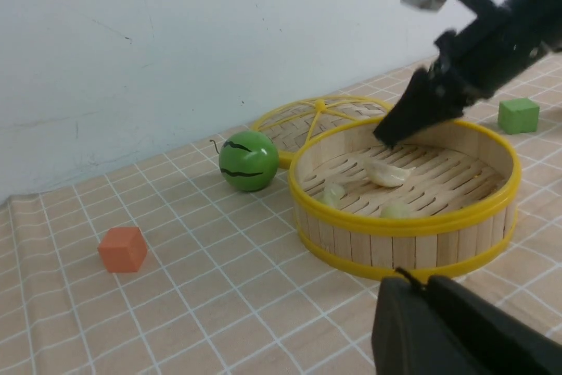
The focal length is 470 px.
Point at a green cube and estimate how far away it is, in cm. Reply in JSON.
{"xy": [519, 110], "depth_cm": 58.6}
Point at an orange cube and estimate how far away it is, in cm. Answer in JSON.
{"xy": [123, 248], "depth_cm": 48.7}
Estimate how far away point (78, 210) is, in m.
0.65
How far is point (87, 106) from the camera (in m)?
0.69
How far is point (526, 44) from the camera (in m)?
0.35
